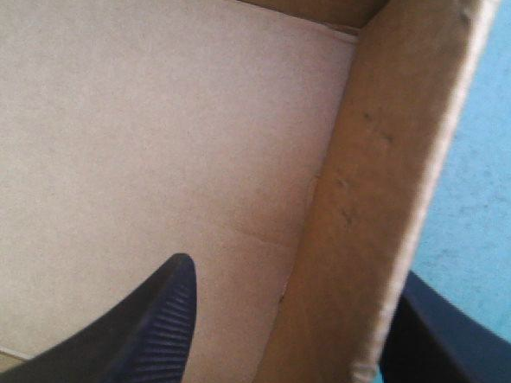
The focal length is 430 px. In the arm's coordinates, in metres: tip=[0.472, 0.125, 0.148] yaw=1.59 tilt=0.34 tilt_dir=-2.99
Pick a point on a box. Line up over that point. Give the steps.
Box: pixel (171, 111)
Where the gripper would land: (285, 242)
Offset right in the image ≈ -0.050 m
Offset up in the image ≈ 0.055 m
Image right, in the arm's axes = (cos(yaw), sin(yaw)) = (cos(1.59), sin(1.59)) = (-0.019, 1.000)
Image up, in the arm's axes = (-sin(yaw), cos(yaw)) = (-1.000, -0.019)
Move = offset right × image right + offset up × image up = -0.050 × (-0.019, 1.000) + 0.055 × (-1.000, -0.019) = (-0.054, -0.051) m
Goal = tip + move = (0.472, 0.125) + (-0.054, -0.051) = (0.418, 0.074) m
Length of the move = √((-0.054)² + (-0.051)²) = 0.074 m
Lined up before moving (within 0.02 m)? 0.074 ≥ 0.02, so no
